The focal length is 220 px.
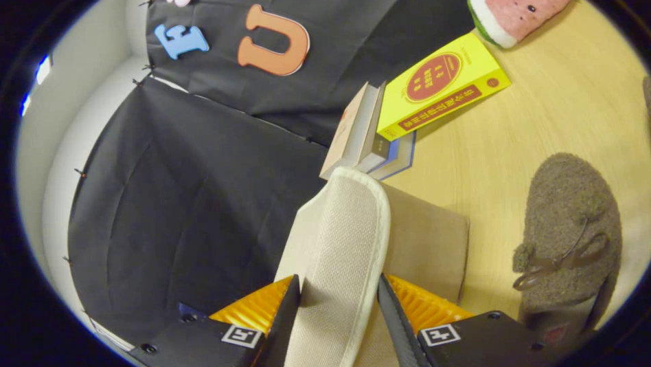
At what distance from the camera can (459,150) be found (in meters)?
0.283

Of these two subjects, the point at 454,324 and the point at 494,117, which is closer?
the point at 454,324

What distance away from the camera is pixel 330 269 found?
0.126 m

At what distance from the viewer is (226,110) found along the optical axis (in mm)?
1025

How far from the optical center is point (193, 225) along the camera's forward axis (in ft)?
2.983

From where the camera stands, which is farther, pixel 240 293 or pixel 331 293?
pixel 240 293

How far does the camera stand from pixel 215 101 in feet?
3.526

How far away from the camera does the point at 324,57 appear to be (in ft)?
2.160

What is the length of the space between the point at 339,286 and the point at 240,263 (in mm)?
998

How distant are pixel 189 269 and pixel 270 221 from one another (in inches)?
20.60

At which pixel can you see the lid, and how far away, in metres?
[341, 249], 0.132 metres

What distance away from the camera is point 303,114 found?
38.08 inches

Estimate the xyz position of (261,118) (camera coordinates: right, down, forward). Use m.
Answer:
(-0.340, -0.382, 1.075)

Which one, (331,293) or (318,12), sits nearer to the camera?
(331,293)

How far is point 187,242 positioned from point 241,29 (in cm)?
109.9

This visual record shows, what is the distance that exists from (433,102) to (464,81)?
0.070 meters

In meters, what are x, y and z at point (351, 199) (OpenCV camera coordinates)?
(0.017, 0.012, 0.147)

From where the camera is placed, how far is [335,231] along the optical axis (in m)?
0.137
